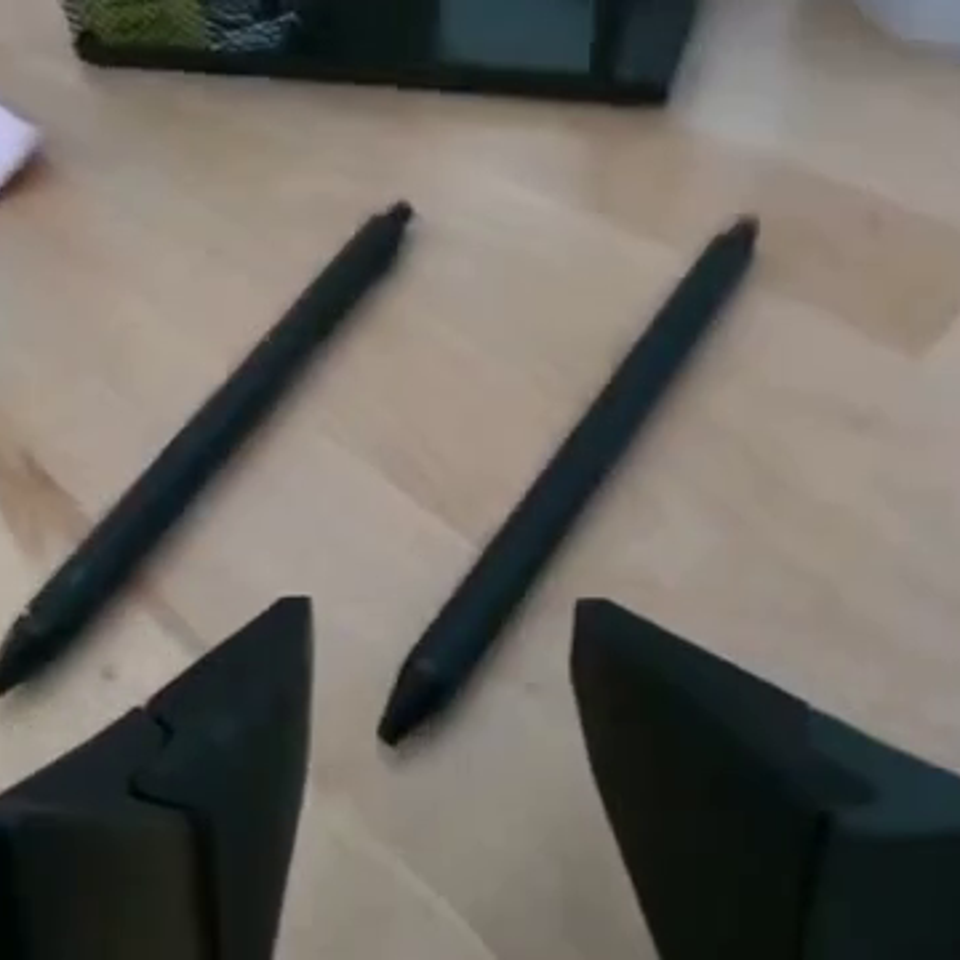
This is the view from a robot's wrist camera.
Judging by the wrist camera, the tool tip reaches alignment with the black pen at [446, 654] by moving down.
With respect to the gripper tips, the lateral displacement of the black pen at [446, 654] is 0.4 centimetres to the right.
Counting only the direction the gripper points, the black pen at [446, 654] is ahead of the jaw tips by 2.7 centimetres.
